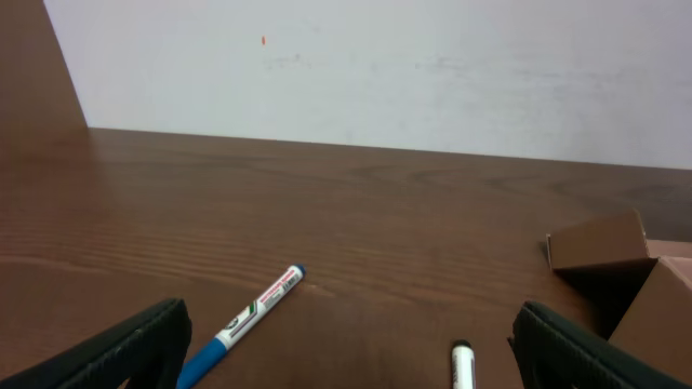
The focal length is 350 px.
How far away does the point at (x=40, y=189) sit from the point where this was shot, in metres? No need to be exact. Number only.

0.47

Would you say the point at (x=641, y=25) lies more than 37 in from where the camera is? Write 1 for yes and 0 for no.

0

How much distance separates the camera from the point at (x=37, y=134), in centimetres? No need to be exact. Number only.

57

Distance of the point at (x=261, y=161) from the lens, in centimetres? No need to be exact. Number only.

56

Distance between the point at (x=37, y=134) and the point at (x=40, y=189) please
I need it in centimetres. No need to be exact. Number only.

17

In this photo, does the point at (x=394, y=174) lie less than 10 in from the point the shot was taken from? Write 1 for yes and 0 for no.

0

